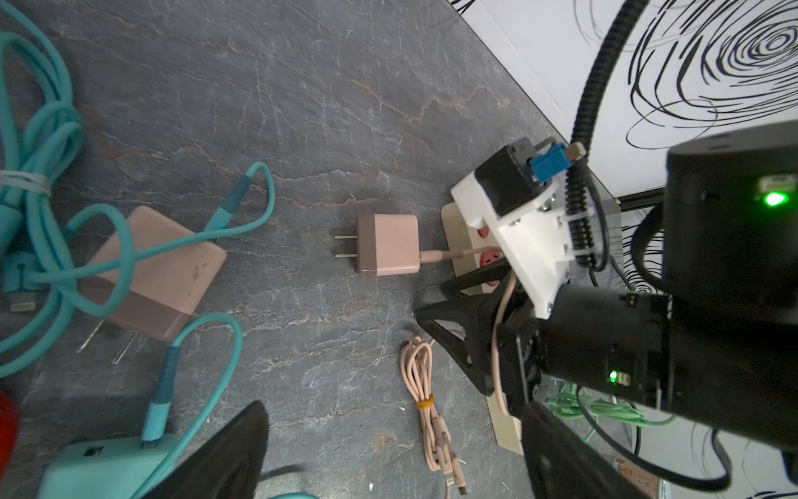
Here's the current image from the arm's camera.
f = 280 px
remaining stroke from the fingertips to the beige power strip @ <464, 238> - 18.2 centimeters.
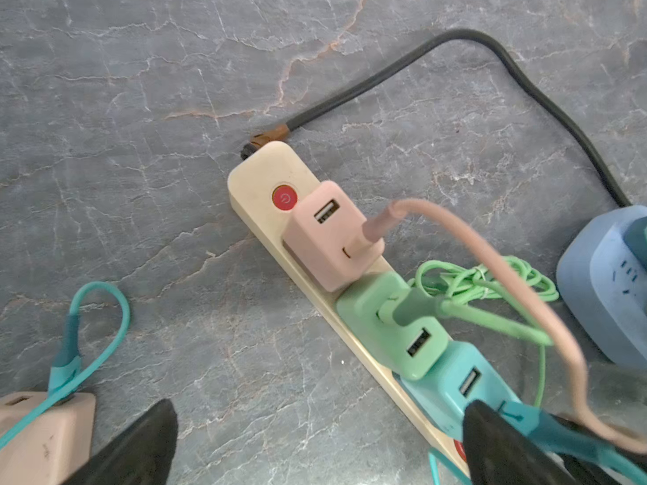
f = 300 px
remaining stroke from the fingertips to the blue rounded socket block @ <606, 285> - 11.3 centimeters.
